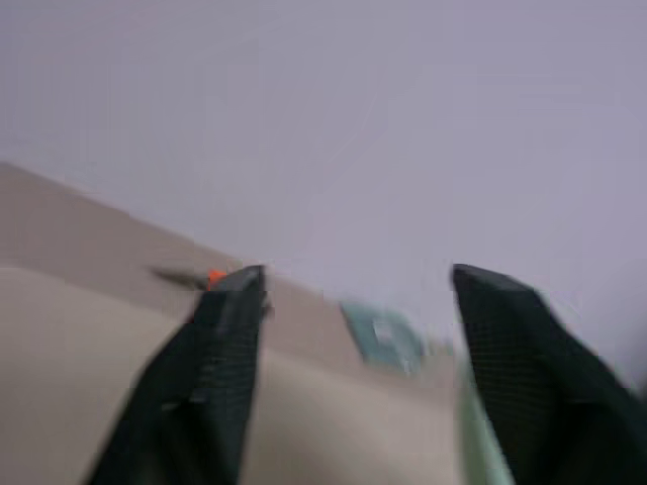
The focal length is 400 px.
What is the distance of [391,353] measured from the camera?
0.681 m

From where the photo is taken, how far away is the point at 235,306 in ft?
0.245

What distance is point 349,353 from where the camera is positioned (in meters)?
0.595

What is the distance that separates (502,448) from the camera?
0.076 metres

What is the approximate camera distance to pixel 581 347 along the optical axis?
0.213 feet

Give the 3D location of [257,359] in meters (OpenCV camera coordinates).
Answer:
(-0.015, 0.027, 0.092)

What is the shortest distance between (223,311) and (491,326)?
5.3 centimetres

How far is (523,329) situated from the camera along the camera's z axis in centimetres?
6.9

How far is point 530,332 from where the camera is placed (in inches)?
2.64

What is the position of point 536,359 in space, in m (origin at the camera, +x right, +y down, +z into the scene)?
(0.035, 0.019, 0.064)

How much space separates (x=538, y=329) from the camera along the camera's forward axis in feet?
0.221

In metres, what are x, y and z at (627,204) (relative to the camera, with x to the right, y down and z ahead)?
(0.622, -0.081, 0.808)

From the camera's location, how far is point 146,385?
0.207 ft
